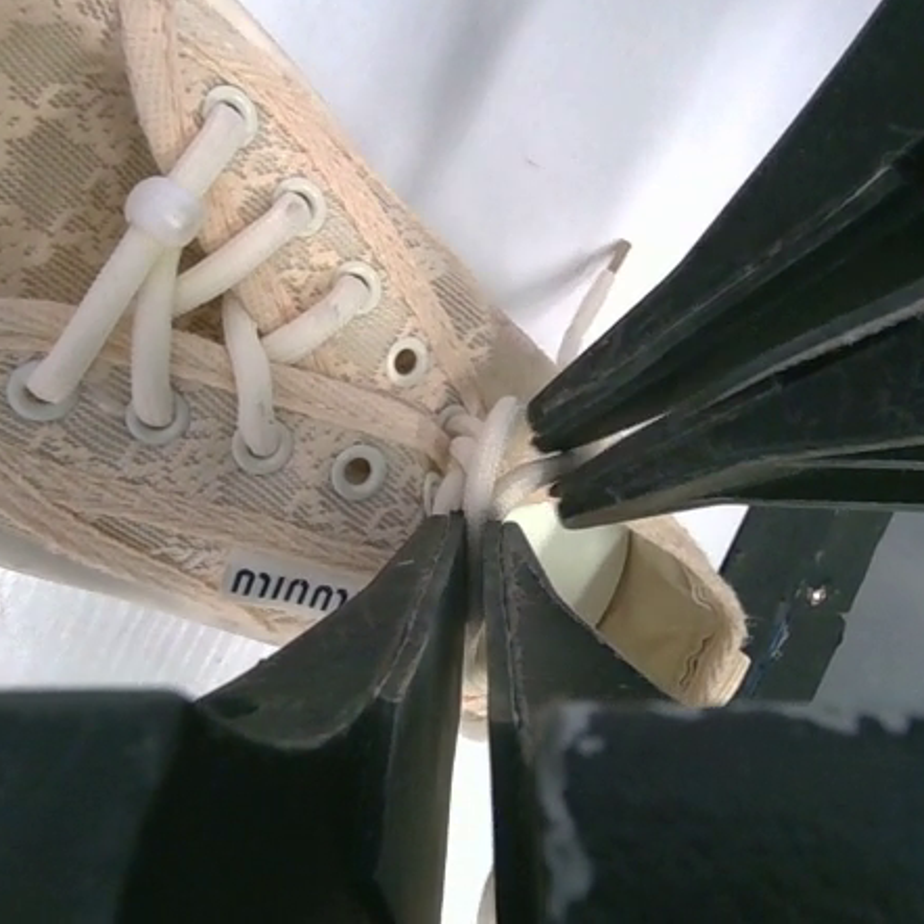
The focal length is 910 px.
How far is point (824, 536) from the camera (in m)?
0.414
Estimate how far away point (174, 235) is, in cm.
12.0
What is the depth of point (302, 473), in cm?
14.1
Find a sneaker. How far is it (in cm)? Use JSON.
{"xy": [116, 368], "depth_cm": 12.6}
